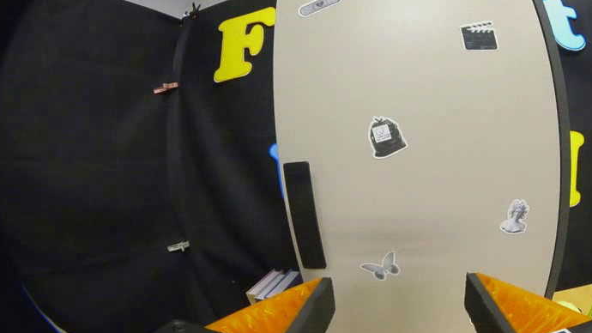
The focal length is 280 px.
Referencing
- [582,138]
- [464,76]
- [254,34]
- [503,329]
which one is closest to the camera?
[503,329]

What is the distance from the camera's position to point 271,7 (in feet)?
2.837

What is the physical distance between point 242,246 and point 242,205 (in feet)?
0.563

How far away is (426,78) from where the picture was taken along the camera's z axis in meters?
0.256

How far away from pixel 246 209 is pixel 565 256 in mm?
1123

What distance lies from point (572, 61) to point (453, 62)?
0.787 m

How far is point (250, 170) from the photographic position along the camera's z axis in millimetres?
895

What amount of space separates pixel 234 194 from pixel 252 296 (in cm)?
41.7

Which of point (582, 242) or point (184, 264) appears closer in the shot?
point (582, 242)

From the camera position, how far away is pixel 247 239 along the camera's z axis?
3.001ft

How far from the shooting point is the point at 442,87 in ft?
0.823

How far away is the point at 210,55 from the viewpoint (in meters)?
0.971

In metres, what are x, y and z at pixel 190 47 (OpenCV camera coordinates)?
(-0.483, -0.527, 1.010)

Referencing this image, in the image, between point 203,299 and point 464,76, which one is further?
point 203,299

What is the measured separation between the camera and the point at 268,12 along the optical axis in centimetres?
86.8

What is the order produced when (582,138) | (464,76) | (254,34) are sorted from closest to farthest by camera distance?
(464,76)
(582,138)
(254,34)

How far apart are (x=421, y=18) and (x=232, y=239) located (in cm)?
91.6

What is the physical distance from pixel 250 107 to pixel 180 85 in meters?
0.365

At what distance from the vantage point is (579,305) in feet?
1.296

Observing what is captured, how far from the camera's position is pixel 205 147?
3.160 feet

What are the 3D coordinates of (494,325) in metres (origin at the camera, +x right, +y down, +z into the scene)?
(0.069, 0.074, 0.072)

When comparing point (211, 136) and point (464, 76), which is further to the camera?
point (211, 136)

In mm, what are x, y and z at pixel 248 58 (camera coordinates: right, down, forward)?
(-190, -411, 906)
